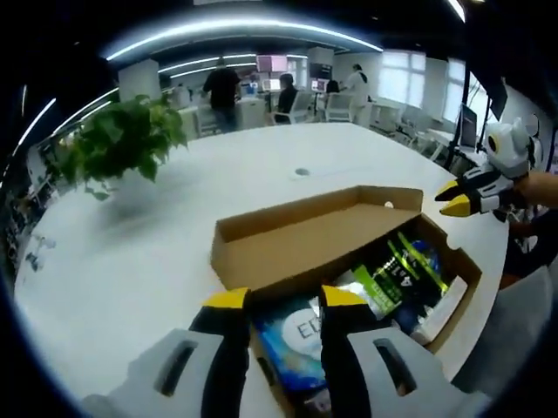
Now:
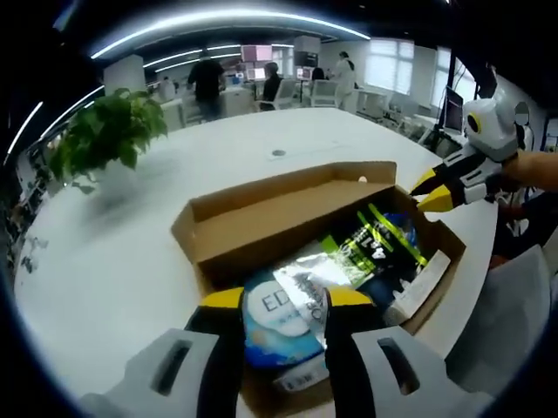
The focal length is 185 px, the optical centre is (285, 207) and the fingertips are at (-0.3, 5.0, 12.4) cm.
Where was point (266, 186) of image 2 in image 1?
[295, 210]
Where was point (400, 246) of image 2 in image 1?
[425, 274]
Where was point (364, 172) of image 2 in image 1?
[390, 198]
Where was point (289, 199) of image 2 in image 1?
[318, 223]
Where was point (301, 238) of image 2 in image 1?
[337, 268]
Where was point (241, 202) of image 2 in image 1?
[271, 224]
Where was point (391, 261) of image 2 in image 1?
[416, 288]
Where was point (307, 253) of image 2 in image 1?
[341, 282]
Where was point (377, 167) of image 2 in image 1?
[403, 194]
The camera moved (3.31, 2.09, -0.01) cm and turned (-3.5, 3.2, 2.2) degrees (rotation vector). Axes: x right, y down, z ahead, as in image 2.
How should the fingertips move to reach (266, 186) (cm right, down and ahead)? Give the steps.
In image 1: (295, 210)
Lens distortion: small
With the camera's turn undone = (295, 210) rotated by (3.5, -3.2, -2.2) degrees = (285, 199)
Disparity in x = 285 − 266 = 19 px
Pixels from centre = 285 − 285 = 0 px
Depth = (focal length × move right − pixels from centre × move ahead) / disparity = (185 × 3.31 − 0 × (-0.01)) / 19 = (612.35 − 0) / 19 = 612.35 / 19 = 32.2 cm
Right of the camera = (x − centre x) × depth / focal length = (266 − 285) × 32.2 / 185 = -3.3 cm
Down from the camera = (y − centre y) × depth / focal length = (186 − 207) × 32.2 / 185 = -3.7 cm
From the fingertips = (right, down, depth) − fingertips = (-3.3, -3.7, 32.2) − (-0.3, 5.0, 12.4) = (-3.0, -8.7, 19.8) cm
Is that point where the fingertips would close? no
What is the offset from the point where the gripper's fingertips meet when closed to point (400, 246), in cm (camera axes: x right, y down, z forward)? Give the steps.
In image 1: (425, 274)
Lens distortion: too large to triangulate
Depth by eye ≈ 19.4 cm
Right of the camera ≈ 14.3 cm
Down from the camera ≈ 4.9 cm
From the fingertips = (right, down, depth) − fingertips = (14.3, 4.9, 19.4) − (-0.3, 5.0, 12.4) = (14.6, -0.1, 7.0) cm
Is that point where the fingertips would close? no
